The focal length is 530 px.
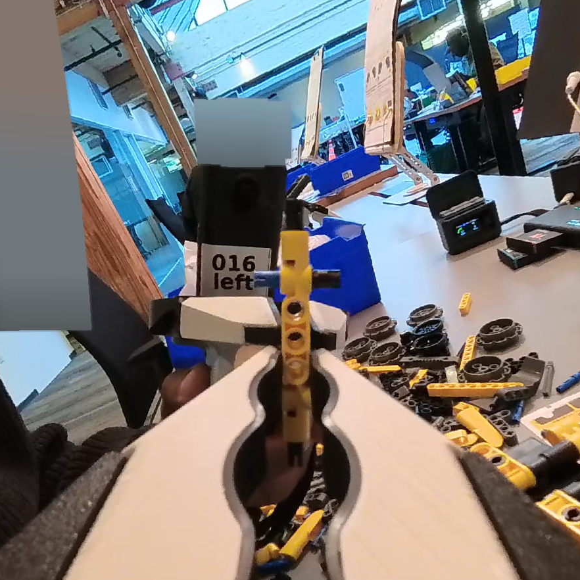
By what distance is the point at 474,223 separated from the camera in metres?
0.76

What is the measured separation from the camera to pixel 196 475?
0.282 ft

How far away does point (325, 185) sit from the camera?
232.1 cm

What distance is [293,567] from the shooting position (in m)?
0.30

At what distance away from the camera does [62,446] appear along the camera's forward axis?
0.38m
